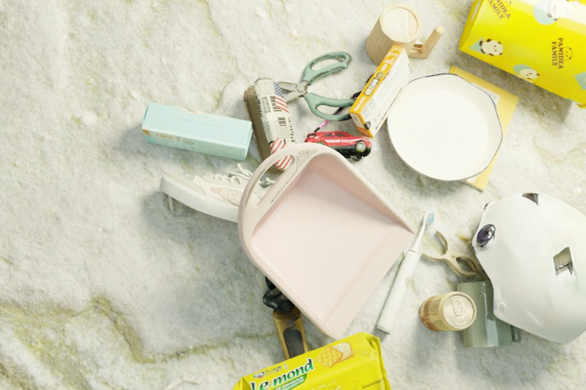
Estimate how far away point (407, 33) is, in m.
1.116
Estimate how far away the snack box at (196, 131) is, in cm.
105.3
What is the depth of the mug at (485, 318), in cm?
105.6
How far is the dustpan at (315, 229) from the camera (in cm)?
94.1
